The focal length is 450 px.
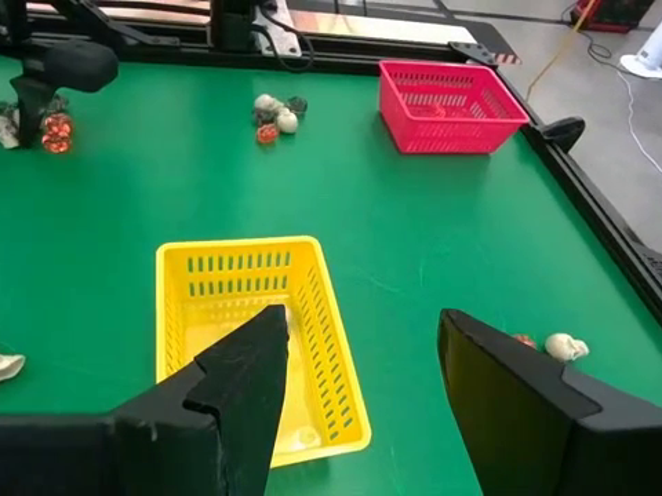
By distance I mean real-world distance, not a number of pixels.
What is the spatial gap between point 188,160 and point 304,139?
0.132 metres

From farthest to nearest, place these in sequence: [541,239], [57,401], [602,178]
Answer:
[602,178], [541,239], [57,401]

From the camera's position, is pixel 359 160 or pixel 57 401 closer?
pixel 57 401

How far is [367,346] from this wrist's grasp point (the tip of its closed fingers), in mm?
254

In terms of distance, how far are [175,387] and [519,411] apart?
0.052 metres

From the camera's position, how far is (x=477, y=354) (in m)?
0.082

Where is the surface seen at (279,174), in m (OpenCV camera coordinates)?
(-0.053, -0.076, 0.459)

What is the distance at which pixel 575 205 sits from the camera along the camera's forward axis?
0.525 meters

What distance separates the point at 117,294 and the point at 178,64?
1.136 feet

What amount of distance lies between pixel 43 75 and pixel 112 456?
0.442 metres

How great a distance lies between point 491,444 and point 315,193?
0.386 meters

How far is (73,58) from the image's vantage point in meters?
0.375

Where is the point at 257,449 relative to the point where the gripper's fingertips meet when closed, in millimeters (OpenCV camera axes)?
(-21, 16, -31)

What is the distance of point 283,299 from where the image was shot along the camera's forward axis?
36.1 cm

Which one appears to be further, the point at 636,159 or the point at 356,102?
the point at 636,159

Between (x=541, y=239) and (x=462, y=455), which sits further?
(x=541, y=239)

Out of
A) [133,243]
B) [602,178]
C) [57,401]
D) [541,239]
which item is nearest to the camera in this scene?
[57,401]

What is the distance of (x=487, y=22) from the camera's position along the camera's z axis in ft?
11.154

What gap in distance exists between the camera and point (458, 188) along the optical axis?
50.5cm

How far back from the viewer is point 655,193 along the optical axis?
2.322 metres

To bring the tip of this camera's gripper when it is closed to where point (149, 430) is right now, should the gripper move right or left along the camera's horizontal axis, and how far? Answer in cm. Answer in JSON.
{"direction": "left", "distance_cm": 2.6}

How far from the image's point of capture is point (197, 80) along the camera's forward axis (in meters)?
0.544

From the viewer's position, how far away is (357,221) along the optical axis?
439mm

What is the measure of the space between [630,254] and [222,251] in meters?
0.414

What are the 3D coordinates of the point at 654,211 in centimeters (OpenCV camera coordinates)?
(158.3, -17.9, 220.7)

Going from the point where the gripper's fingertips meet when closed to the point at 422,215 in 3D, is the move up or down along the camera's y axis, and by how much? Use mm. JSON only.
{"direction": "up", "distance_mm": 52}

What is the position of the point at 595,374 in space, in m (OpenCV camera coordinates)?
(0.227, 0.109, 0.386)
